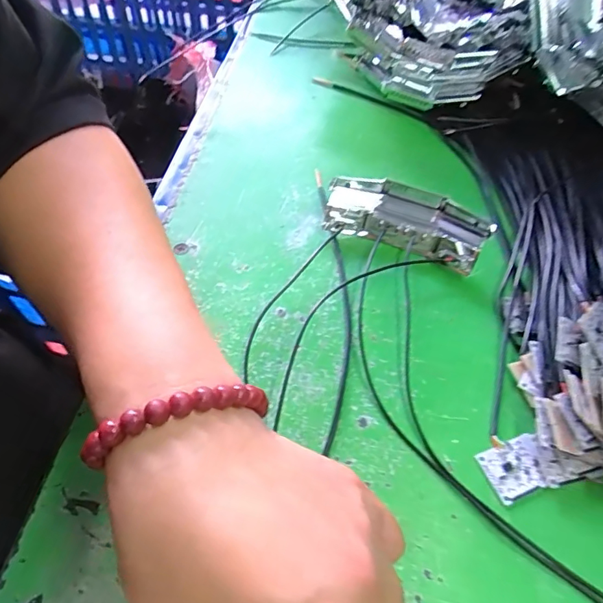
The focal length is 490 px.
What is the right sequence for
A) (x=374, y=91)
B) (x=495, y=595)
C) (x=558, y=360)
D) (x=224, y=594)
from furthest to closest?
1. (x=374, y=91)
2. (x=558, y=360)
3. (x=495, y=595)
4. (x=224, y=594)

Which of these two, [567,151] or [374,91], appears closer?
[567,151]

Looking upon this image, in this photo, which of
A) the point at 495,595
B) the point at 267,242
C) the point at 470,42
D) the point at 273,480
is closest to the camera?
the point at 273,480

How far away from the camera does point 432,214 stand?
31.2 cm

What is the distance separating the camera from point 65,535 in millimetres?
213

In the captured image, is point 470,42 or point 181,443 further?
point 470,42

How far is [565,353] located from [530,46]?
0.227 m

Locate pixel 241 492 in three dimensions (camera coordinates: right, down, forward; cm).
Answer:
(-1.8, 5.8, 14.9)

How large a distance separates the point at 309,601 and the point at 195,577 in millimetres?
32

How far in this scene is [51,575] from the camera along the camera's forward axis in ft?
0.669

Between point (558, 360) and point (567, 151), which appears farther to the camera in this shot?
point (567, 151)

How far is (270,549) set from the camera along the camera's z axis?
0.140 m

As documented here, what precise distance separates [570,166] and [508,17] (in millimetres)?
116

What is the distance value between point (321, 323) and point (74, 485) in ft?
0.478

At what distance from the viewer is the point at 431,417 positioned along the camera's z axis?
0.250 m

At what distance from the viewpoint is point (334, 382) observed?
0.852 ft

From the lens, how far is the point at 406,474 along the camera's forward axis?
234 millimetres

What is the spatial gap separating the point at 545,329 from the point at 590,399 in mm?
44

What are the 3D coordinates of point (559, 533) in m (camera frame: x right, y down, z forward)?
(0.115, 0.103, 0.221)

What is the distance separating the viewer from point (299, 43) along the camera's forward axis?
17.93 inches

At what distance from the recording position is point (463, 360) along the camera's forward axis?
26.7 cm

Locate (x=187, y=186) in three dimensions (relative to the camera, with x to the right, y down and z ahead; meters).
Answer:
(-0.079, -0.079, 0.342)
